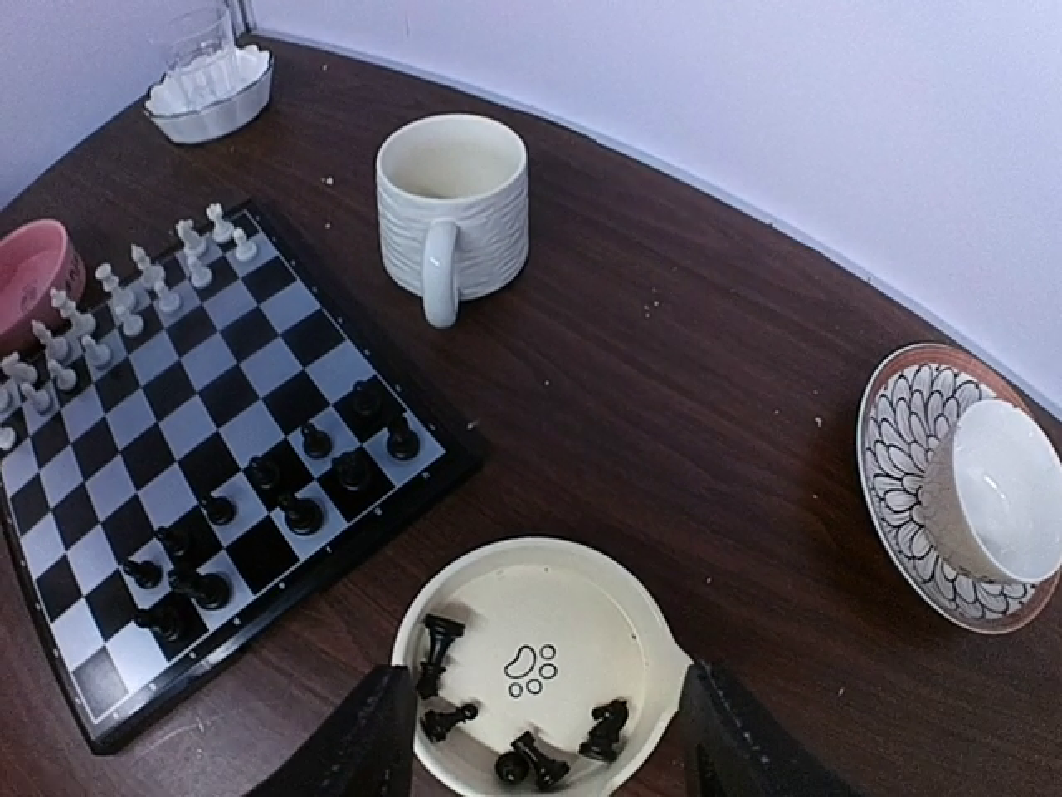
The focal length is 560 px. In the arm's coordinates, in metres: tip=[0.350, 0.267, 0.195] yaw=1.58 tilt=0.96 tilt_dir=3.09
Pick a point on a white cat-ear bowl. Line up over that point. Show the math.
White cat-ear bowl: pixel (566, 638)
Spot straight below the gripper: (517, 699)
Error right in the image ~ 0.023 m
Error up in the image ~ 0.030 m
Image right, in the arm's axes = (cos(yaw), sin(yaw)) = (cos(1.58), sin(1.58)) = (-0.009, 1.000)
Image up, in the arm's axes = (-sin(yaw), cos(yaw)) = (-1.000, -0.009)
Move = error right * image right + error up * image up = 0.023 * (-0.009, 1.000) + 0.030 * (-1.000, -0.009) = (-0.030, 0.023) m
New position = tip + move = (0.350, 0.267) + (-0.030, 0.023) = (0.320, 0.290) m
Distance to move = sqrt((-0.030)**2 + 0.023**2) = 0.038 m
Lined up to begin with (within 0.02 m)? 0.038 >= 0.02, so no
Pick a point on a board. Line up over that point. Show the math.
Board: pixel (259, 356)
Spot straight below the gripper: (517, 699)
Error right in the image ~ -0.159 m
Error up in the image ~ 0.182 m
Image right, in the arm's axes = (cos(yaw), sin(yaw)) = (cos(1.58), sin(1.58)) = (-0.009, 1.000)
Image up, in the arm's axes = (-sin(yaw), cos(yaw)) = (-1.000, -0.009)
Move = error right * image right + error up * image up = -0.159 * (-0.009, 1.000) + 0.182 * (-1.000, -0.009) = (-0.181, -0.161) m
New position = tip + move = (0.350, 0.267) + (-0.181, -0.161) = (0.169, 0.106) m
Distance to move = sqrt((-0.181)**2 + (-0.161)**2) = 0.242 m
Lined up to begin with (within 0.02 m)? 0.242 >= 0.02, so no
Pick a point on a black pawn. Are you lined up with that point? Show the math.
Black pawn: pixel (443, 630)
Spot straight below the gripper: (517, 699)
Error right in the image ~ -0.035 m
Error up in the image ~ 0.031 m
Image right, in the arm's axes = (cos(yaw), sin(yaw)) = (cos(1.58), sin(1.58)) = (-0.009, 1.000)
Image up, in the arm's axes = (-sin(yaw), cos(yaw)) = (-1.000, -0.009)
Move = error right * image right + error up * image up = -0.035 * (-0.009, 1.000) + 0.031 * (-1.000, -0.009) = (-0.031, -0.035) m
New position = tip + move = (0.350, 0.267) + (-0.031, -0.035) = (0.319, 0.232) m
Distance to move = sqrt((-0.031)**2 + (-0.035)**2) = 0.047 m
Lined up (within 0.02 m)? 0.047 >= 0.02, so no
